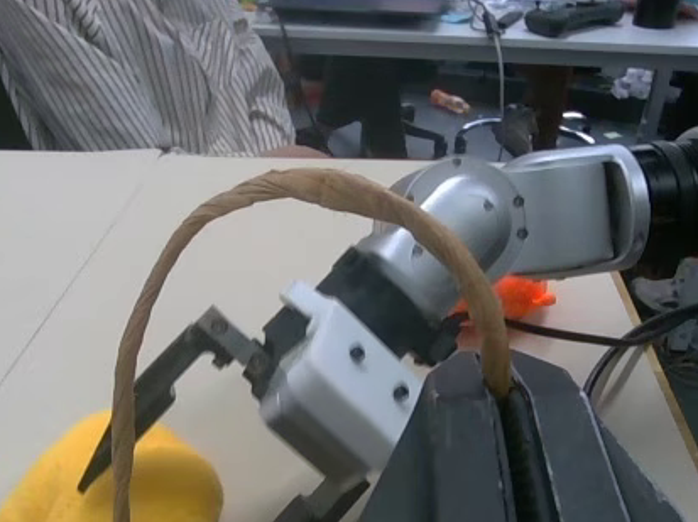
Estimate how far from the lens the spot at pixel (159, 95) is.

101.1 cm

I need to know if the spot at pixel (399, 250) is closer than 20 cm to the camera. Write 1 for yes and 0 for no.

0

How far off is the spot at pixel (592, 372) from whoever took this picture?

41.2 cm

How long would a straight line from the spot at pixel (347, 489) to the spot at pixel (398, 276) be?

8.3 cm

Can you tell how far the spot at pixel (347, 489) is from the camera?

22.0 cm

